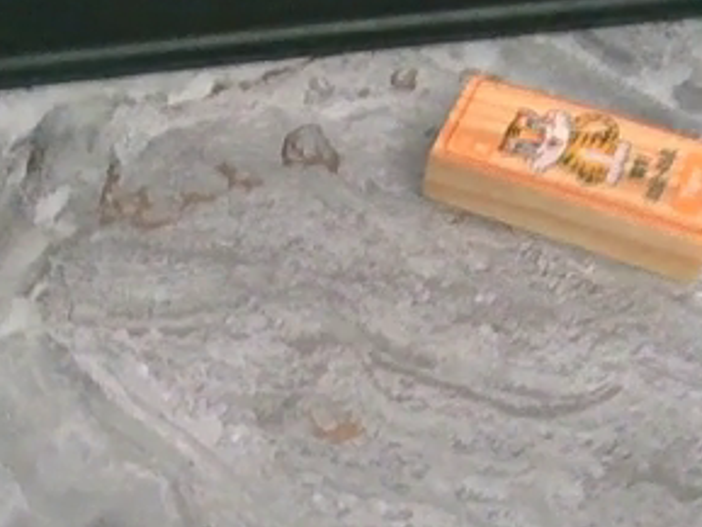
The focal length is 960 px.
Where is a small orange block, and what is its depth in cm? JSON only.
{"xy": [581, 171], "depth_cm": 20.0}
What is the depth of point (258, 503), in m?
0.175
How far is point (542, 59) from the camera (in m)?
0.242
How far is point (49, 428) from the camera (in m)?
0.186
